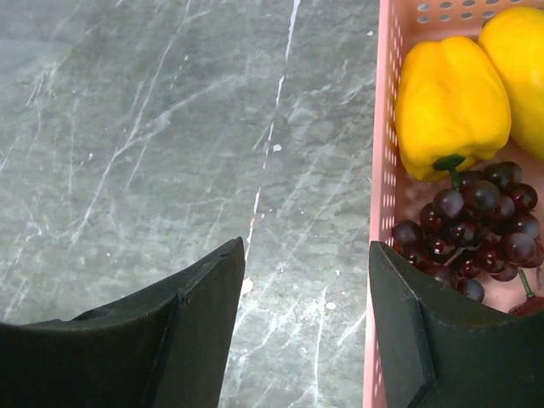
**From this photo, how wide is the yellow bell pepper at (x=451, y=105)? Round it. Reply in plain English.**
A grasp on the yellow bell pepper at (x=451, y=105) requires a jaw opening of about 7 centimeters.

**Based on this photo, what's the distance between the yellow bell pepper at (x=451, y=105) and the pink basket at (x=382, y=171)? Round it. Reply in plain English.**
Measured in 3D, the distance from the yellow bell pepper at (x=451, y=105) to the pink basket at (x=382, y=171) is 6 centimeters.

